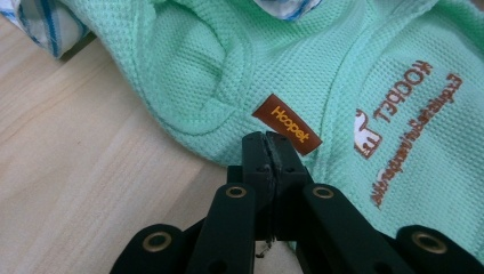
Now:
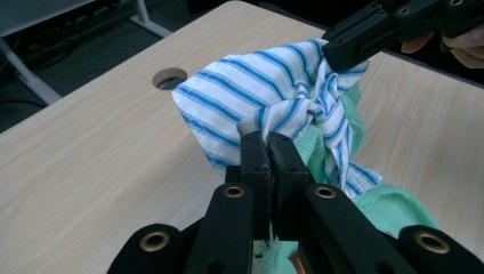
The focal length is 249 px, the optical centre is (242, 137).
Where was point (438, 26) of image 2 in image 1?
moved
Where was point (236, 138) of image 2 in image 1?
moved
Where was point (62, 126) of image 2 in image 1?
out of view
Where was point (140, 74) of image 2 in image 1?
out of view
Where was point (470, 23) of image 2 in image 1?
moved
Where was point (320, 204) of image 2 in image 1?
on the gripper
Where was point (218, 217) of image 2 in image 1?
on the gripper
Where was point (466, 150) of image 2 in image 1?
out of view
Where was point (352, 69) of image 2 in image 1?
moved
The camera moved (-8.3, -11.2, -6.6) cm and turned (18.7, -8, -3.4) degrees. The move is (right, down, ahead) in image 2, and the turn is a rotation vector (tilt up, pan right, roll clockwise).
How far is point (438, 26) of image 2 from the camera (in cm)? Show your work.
Same point in image 1: it moved, so can't triangulate
Depth by eye ≈ 13.1 cm
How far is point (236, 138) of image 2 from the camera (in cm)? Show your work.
Same point in image 1: it moved, so can't triangulate
Depth by eye ≈ 11.9 cm
